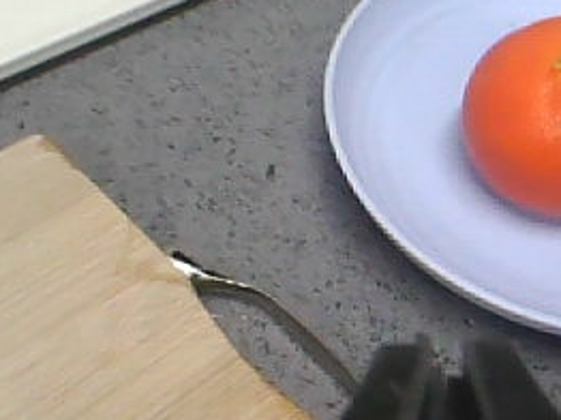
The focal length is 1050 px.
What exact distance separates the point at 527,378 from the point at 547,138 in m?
0.234

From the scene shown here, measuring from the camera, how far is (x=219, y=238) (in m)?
0.367

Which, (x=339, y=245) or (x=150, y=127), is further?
(x=150, y=127)

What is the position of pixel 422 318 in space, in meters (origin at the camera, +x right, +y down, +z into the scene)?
(0.047, 0.036, 0.347)

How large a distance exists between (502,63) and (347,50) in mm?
67

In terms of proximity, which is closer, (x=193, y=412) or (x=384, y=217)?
(x=193, y=412)

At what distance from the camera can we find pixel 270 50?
42.9cm

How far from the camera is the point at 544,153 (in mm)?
333

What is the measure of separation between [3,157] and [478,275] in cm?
16.3

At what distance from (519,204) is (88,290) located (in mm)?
144

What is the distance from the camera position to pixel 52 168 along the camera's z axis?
364mm

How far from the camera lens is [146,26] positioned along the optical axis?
17.18 inches

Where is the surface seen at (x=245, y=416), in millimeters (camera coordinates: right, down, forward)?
(-9, 58, 304)

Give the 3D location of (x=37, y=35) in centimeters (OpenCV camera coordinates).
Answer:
(-9.2, -6.8, 42.4)

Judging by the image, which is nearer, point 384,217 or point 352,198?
point 384,217

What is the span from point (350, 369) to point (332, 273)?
3.8cm

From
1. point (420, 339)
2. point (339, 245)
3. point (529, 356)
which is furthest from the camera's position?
point (339, 245)

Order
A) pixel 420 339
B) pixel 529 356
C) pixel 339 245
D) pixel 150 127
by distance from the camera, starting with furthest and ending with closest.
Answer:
pixel 150 127 → pixel 339 245 → pixel 529 356 → pixel 420 339

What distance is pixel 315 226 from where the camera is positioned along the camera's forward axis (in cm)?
37.1

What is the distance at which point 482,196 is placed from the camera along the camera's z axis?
0.380 meters

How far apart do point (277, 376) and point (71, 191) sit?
9.2cm

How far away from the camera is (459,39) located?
0.430 metres

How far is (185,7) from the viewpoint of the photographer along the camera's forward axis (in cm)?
44.5
